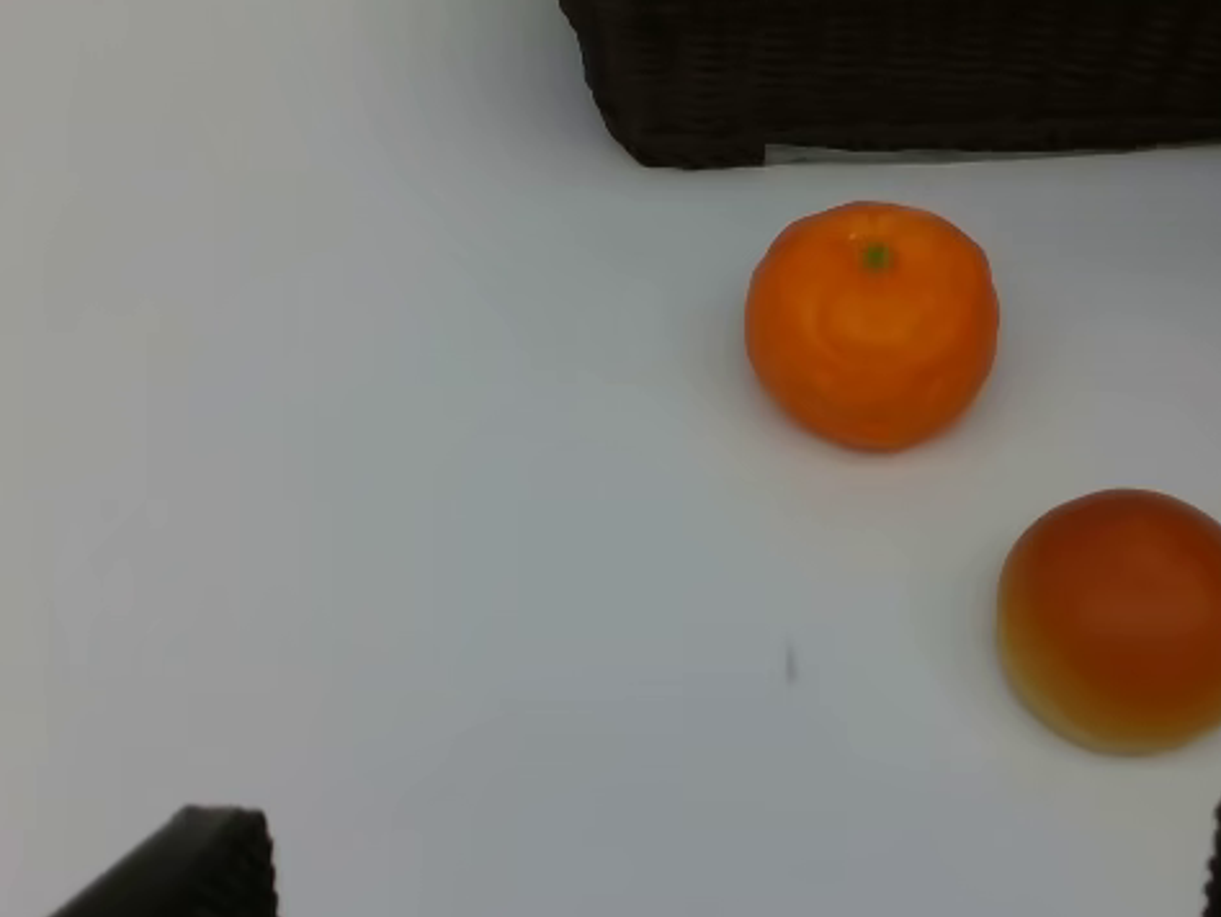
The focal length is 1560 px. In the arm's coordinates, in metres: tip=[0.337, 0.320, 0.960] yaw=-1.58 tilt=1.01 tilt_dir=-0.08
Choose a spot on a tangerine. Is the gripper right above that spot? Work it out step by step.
Tangerine: pixel (874, 323)
Where the gripper would land: below the image
Gap right in the image ≈ 0.065 m
Gap up in the image ≈ 0.220 m
Image right, in the arm's axes = (cos(yaw), sin(yaw)) = (cos(-1.58), sin(-1.58)) = (-0.009, -1.000)
Image up, in the arm's axes = (-sin(yaw), cos(yaw)) = (1.000, -0.009)
Move = gap right × image right + gap up × image up = 0.065 × (-0.009, -1.000) + 0.220 × (1.000, -0.009) = (0.219, -0.067) m
Goal = tip + move = (0.337, 0.320) + (0.219, -0.067) = (0.556, 0.253) m
Length of the move = √(0.219² + (-0.067)²) = 0.229 m
Lined up (within 0.02 m)? 0.229 ≥ 0.02, so no
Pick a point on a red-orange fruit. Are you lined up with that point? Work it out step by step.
Red-orange fruit: pixel (1137, 622)
Where the gripper would land: below the image
Gap right in the image ≈ 0.116 m
Gap up in the image ≈ 0.127 m
Image right, in the arm's axes = (cos(yaw), sin(yaw)) = (cos(-1.58), sin(-1.58)) = (-0.009, -1.000)
Image up, in the arm's axes = (-sin(yaw), cos(yaw)) = (1.000, -0.009)
Move = gap right × image right + gap up × image up = 0.116 × (-0.009, -1.000) + 0.127 × (1.000, -0.009) = (0.126, -0.117) m
Goal = tip + move = (0.337, 0.320) + (0.126, -0.117) = (0.463, 0.203) m
Length of the move = √(0.126² + (-0.117)²) = 0.172 m
Lined up (within 0.02 m)? 0.172 ≥ 0.02, so no
